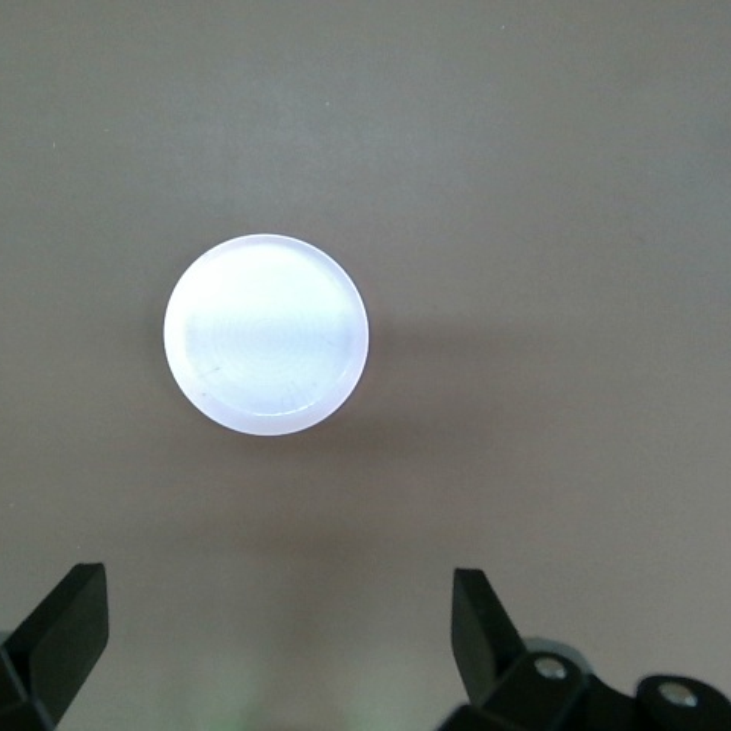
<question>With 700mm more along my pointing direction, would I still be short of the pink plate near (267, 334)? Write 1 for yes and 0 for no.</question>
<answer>0</answer>
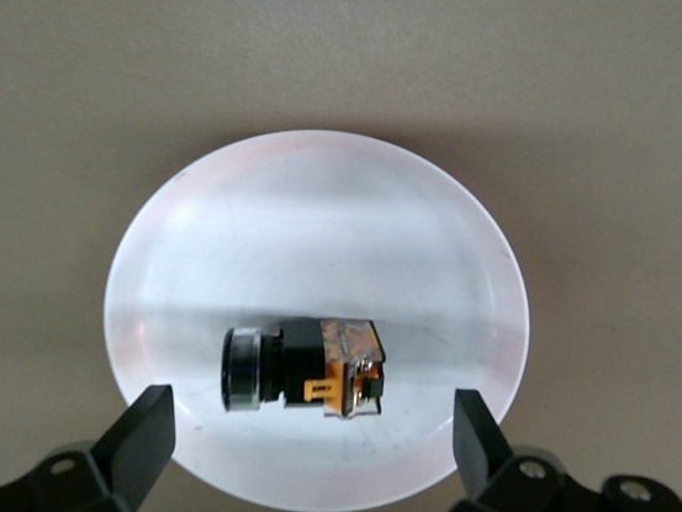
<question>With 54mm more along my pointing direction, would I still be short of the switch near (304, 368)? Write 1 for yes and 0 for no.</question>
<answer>0</answer>
